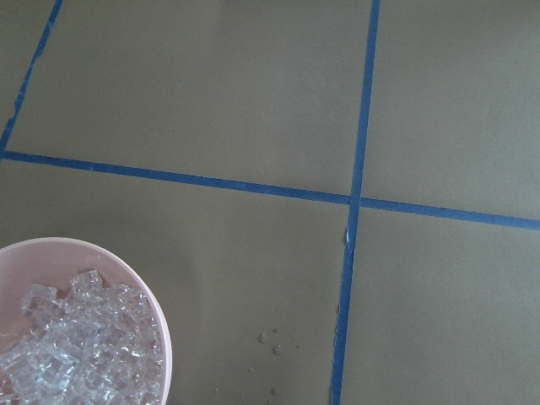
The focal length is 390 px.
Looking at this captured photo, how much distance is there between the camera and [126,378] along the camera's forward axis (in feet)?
1.080

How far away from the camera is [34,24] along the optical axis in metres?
0.495

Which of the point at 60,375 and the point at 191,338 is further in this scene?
the point at 191,338

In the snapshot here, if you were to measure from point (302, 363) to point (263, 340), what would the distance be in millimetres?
42

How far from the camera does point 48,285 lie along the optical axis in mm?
365

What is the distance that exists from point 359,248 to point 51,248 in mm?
280

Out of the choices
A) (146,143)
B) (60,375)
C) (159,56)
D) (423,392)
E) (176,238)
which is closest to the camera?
(60,375)

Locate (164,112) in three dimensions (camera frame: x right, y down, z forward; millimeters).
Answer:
(-122, -102, 448)

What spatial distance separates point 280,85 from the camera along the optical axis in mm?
451

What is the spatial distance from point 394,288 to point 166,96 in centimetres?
32.7

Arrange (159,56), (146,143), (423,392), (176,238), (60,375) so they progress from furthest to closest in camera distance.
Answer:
(159,56) → (146,143) → (176,238) → (423,392) → (60,375)

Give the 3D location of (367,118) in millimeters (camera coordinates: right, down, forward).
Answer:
(107, -92, 433)

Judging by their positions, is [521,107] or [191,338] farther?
[521,107]

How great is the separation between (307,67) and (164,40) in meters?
0.179

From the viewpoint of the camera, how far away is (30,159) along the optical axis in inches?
17.32

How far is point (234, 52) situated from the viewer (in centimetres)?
46.7

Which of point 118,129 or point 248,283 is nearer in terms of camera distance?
point 248,283

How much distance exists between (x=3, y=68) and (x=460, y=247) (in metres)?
0.565

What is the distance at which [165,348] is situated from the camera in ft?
0.934

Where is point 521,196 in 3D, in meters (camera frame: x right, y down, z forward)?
(0.257, -0.005, 0.400)

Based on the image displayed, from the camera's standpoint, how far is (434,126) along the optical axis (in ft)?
1.399

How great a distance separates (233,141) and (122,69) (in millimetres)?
168

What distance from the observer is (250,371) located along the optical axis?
0.365 metres
